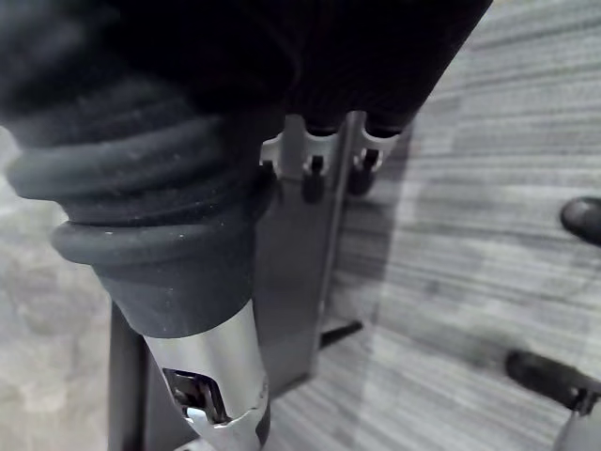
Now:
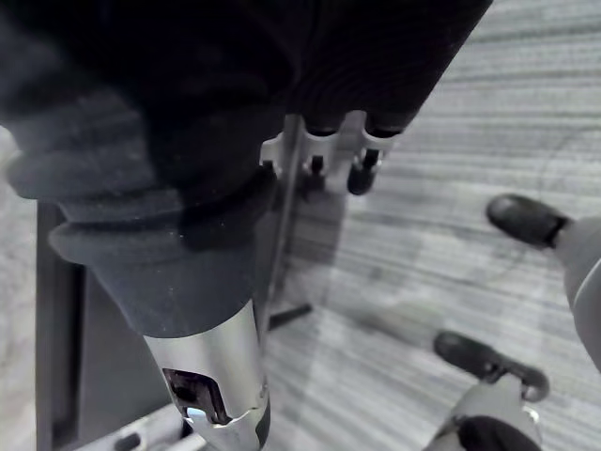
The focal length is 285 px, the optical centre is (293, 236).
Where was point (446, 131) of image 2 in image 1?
[506, 131]
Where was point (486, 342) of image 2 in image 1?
[570, 363]
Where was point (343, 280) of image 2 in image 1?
[396, 295]
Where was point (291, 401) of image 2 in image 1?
[344, 424]
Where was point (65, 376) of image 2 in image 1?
[135, 390]
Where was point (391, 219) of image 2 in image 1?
[447, 229]
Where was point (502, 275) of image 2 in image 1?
[585, 287]
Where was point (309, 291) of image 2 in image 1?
[359, 307]
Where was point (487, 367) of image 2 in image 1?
[573, 392]
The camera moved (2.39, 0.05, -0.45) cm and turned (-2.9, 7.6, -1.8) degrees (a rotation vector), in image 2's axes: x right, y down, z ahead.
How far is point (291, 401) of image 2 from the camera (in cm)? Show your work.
Match in image 1: (344, 424)
Lens distortion: small
With the camera's turn undone = (344, 424) rotated by (2.9, -7.6, 1.8) degrees = (299, 403)
Shift in x = 299 - 291 = 8 px, too small to triangulate
Depth by eye ≈ 87.0 cm
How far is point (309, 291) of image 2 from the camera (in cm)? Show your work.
Match in image 1: (359, 307)
Lens distortion: small
With the camera's turn undone = (359, 307) rotated by (2.9, -7.6, 1.8) degrees = (318, 292)
Shift in x = 318 - 309 = 9 px, too small to triangulate
Depth by eye ≈ 82.5 cm
